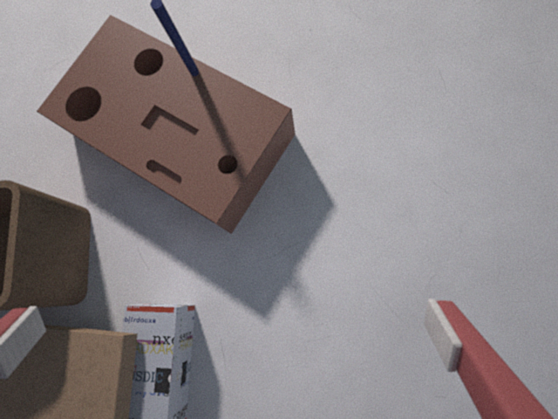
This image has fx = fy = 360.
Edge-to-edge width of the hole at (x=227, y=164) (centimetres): 1.2
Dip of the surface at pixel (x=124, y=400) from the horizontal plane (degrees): 72
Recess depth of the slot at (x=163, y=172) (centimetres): 0.4
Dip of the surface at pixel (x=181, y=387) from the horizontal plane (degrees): 90
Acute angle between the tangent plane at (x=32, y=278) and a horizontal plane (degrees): 90
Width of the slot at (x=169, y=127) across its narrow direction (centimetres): 1.6
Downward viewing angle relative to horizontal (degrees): 76
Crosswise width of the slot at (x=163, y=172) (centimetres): 0.7
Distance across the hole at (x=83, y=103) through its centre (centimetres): 2.5
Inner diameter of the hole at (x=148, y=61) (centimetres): 2.1
